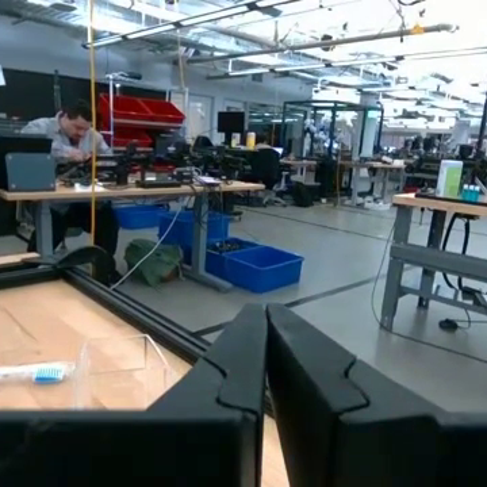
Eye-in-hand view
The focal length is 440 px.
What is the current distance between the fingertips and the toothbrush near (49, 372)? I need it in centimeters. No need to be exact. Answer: 39 cm.
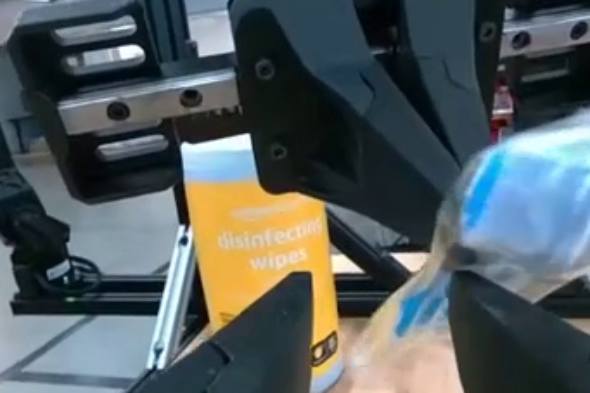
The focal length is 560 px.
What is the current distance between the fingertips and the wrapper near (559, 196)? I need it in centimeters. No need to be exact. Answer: 4 cm.
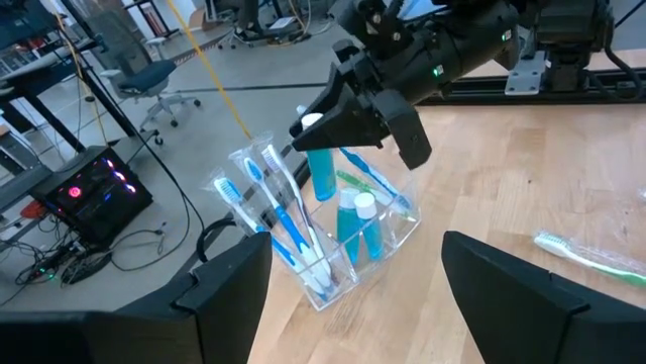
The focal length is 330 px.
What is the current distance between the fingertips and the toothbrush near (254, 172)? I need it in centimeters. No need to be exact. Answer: 26 cm.
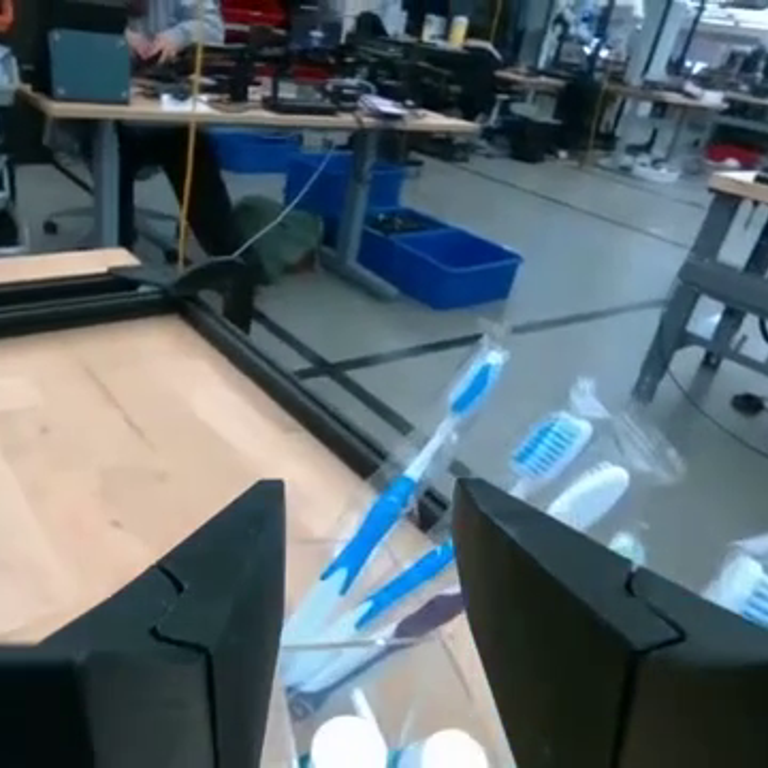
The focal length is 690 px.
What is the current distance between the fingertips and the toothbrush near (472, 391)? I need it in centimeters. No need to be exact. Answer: 17 cm.
